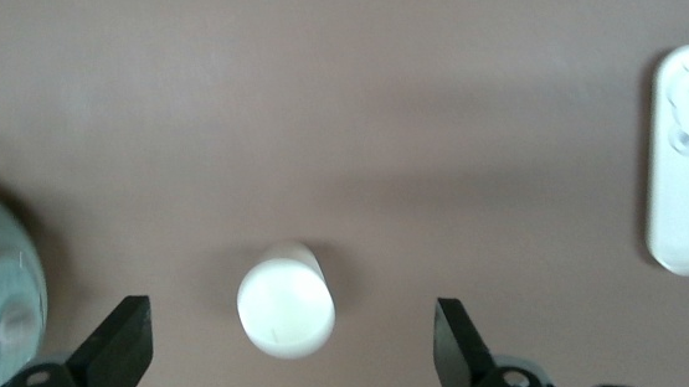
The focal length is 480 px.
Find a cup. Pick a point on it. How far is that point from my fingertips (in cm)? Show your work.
Where the fingertips would meet: pixel (292, 323), depth ~ 16.4 cm
Cup: pixel (283, 306), depth ~ 39.2 cm
Forward = object depth - fingertip depth = 39.2 - 16.4 = 22.8 cm
Right of the fingertips ~ -2.2 cm
Down from the fingertips ~ 7.3 cm
Distance = sqrt(forward**2 + right**2 + down**2) = sqrt(22.8**2 + (-2.2)**2 + 7.3**2) = 24.0 cm
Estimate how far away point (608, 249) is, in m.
0.481
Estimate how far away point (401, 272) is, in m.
0.481
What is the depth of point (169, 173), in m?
0.467
